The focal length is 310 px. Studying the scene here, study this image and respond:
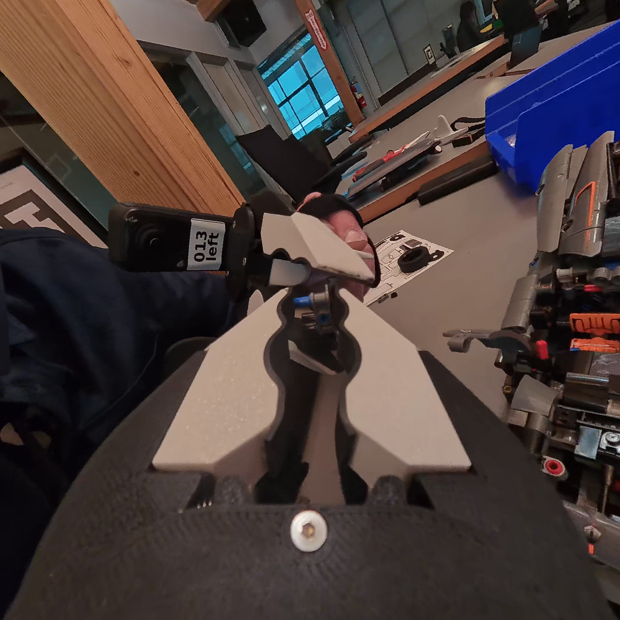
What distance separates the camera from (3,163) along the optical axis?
62.5cm

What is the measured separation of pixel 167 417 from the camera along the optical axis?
72 mm

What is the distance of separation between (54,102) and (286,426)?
71.5 centimetres

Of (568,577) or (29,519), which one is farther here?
(29,519)

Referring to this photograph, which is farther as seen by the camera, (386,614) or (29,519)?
(29,519)

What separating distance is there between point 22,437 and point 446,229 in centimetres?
54.1

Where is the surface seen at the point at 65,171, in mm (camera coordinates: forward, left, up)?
(2922, 2268, 1287)

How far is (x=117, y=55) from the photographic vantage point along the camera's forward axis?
572 millimetres

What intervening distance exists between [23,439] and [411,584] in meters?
0.362

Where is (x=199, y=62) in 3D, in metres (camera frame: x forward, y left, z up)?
(3.717, 1.299, 2.905)

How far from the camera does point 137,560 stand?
45 mm

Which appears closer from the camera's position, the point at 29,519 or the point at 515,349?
the point at 515,349

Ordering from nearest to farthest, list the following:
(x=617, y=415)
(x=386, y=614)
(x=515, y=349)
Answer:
(x=386, y=614), (x=617, y=415), (x=515, y=349)

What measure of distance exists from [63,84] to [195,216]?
1.877 feet

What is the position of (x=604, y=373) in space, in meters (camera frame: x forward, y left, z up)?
(0.148, -0.145, -0.032)

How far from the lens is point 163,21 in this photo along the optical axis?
341.6 centimetres

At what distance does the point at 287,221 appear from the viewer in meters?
0.172

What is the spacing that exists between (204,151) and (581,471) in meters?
0.791

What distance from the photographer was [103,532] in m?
0.051

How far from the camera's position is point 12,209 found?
629 mm

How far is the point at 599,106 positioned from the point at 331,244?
37.7cm

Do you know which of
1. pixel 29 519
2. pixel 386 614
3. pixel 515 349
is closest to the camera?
pixel 386 614

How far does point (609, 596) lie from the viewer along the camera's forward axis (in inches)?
4.11
